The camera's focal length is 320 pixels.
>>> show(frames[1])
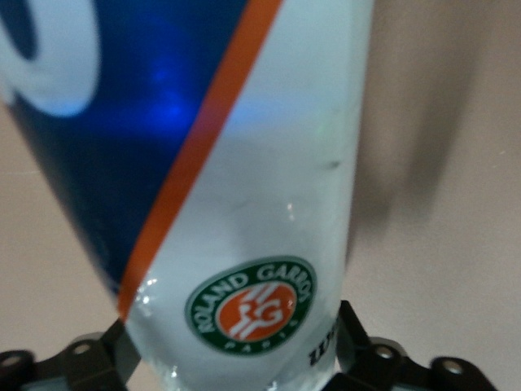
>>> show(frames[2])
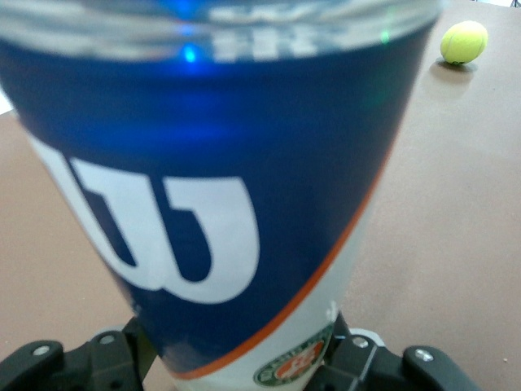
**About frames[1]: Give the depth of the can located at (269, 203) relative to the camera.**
about 66 millimetres

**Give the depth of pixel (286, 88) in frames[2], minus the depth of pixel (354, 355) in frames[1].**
-53 millimetres

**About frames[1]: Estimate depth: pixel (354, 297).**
about 167 millimetres

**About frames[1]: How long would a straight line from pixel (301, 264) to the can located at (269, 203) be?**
about 19 millimetres

